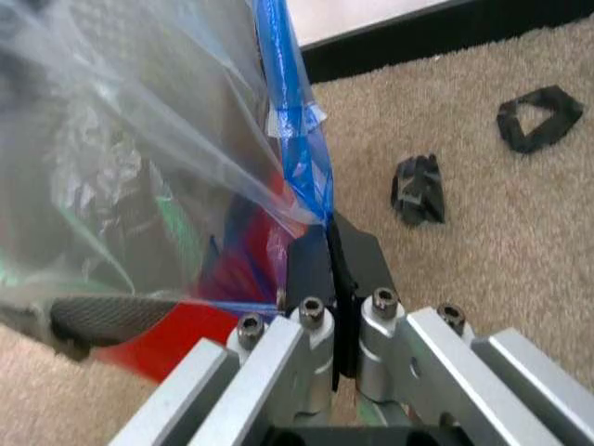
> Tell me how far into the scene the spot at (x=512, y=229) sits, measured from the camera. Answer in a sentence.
The spot at (x=512, y=229) lies at roughly 10.0 inches from the camera.
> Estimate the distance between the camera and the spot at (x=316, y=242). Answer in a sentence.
The spot at (x=316, y=242) sits 4.6 inches from the camera.
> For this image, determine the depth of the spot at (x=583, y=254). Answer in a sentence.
The photo places the spot at (x=583, y=254) at a depth of 8.8 inches.
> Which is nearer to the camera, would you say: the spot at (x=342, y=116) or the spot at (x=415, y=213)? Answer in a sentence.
Out of the spot at (x=342, y=116) and the spot at (x=415, y=213), closest to the camera is the spot at (x=415, y=213).
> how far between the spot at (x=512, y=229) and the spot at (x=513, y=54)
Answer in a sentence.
The spot at (x=512, y=229) and the spot at (x=513, y=54) are 7.4 inches apart.
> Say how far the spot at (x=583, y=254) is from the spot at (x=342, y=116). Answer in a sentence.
The distance of the spot at (x=583, y=254) from the spot at (x=342, y=116) is about 11.4 inches.
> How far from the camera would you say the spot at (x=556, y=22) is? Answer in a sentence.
As far as I can tell, the spot at (x=556, y=22) is 13.0 inches from the camera.
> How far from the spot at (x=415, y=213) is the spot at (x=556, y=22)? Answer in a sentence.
Measured in 3D, the distance from the spot at (x=556, y=22) to the spot at (x=415, y=213) is 9.2 inches.
